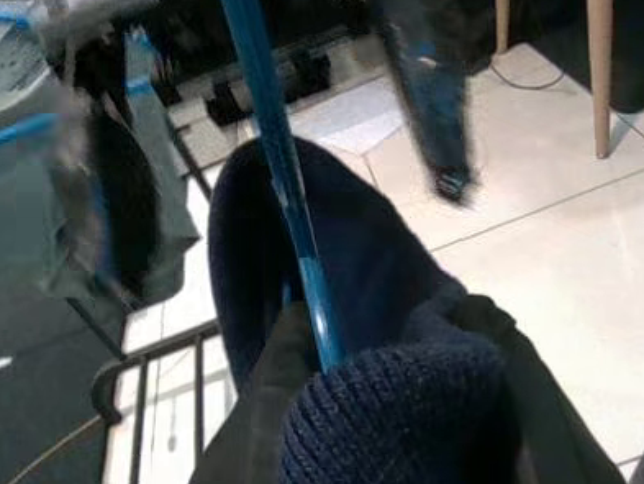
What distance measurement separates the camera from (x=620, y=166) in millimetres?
1229

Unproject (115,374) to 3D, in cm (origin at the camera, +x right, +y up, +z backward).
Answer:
(-34.8, -22.5, -111.9)

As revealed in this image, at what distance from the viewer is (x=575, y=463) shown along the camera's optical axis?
0.208 feet

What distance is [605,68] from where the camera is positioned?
3.814 feet

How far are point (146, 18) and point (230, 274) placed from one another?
64 millimetres

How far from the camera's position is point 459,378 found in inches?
2.41

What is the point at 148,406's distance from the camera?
1166 millimetres

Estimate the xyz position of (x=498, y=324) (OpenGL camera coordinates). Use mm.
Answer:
(23, -11, -86)

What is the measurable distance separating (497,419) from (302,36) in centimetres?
12.4

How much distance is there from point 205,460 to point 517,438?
0.107 ft

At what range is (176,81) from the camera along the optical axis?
16.8cm

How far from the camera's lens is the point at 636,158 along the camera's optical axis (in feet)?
4.041

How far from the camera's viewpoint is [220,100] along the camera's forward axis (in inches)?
6.89

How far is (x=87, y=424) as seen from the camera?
1.154 metres

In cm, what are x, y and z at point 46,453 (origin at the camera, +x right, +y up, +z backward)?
(-46.6, -35.9, -112.5)

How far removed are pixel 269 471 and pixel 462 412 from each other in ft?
0.066
